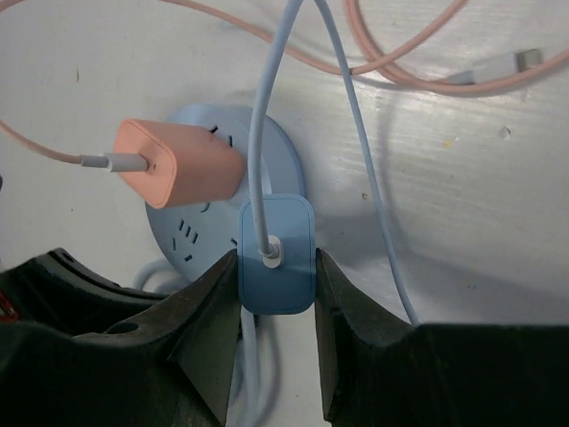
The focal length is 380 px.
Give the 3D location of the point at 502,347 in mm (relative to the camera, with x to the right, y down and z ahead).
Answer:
(19, 12, 32)

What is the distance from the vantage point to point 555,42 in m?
0.126

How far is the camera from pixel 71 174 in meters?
0.353

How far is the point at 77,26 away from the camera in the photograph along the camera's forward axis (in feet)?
1.017

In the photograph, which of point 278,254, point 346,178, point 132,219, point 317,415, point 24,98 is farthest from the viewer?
point 24,98

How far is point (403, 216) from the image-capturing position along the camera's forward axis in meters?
0.167

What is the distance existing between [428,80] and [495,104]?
0.028 metres

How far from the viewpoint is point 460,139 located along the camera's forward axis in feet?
0.486

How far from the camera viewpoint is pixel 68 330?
0.579 ft

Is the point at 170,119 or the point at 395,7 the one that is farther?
the point at 170,119

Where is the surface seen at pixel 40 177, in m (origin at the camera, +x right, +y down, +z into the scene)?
(-0.255, -0.038, 0.396)

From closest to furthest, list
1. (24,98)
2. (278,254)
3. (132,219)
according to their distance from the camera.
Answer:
1. (278,254)
2. (132,219)
3. (24,98)

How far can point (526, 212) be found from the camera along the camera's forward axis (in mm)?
138

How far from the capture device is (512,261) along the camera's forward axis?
0.470 ft

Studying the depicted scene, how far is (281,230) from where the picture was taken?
0.430ft

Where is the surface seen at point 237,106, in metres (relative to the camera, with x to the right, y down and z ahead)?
(-0.027, -0.061, 0.215)

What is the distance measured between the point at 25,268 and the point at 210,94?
0.438 feet

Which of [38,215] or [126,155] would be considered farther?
[38,215]

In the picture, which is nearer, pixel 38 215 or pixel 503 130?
pixel 503 130

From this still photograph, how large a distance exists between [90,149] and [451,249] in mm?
299

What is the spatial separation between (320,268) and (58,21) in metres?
0.343

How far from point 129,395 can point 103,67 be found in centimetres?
30.2

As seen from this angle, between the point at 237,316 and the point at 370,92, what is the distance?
0.365 feet
